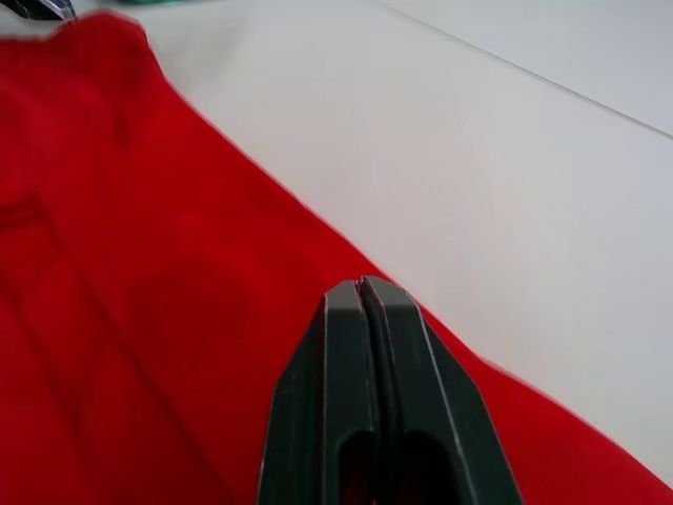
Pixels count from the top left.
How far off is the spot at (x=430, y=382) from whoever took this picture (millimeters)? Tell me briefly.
Estimated at 60 millimetres.
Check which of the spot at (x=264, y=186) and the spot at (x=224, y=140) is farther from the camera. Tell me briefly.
the spot at (x=224, y=140)
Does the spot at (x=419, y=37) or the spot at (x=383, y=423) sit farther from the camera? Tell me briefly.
The spot at (x=419, y=37) is further.
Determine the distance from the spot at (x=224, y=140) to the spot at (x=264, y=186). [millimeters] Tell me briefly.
Estimated: 47 millimetres.
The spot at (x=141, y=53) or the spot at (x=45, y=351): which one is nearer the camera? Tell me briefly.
Looks like the spot at (x=45, y=351).
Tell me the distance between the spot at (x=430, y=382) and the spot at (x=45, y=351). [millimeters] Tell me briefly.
The distance is about 128 millimetres.
